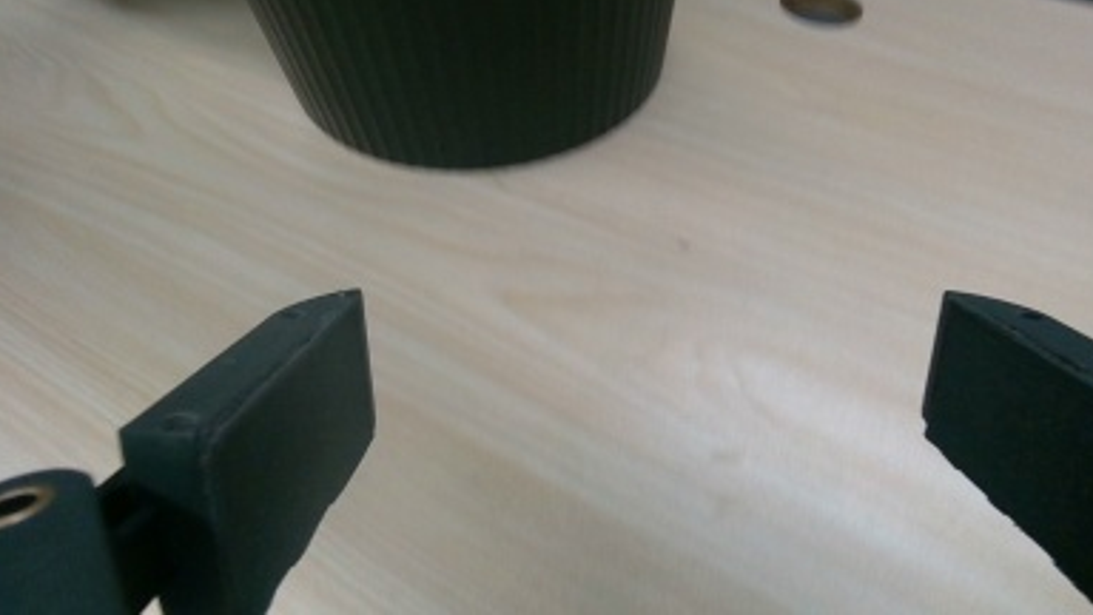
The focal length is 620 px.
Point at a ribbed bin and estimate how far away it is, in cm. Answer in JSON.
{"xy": [468, 41], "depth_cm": 22.8}
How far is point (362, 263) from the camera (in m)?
0.244
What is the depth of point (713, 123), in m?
0.301
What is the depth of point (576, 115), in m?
0.269
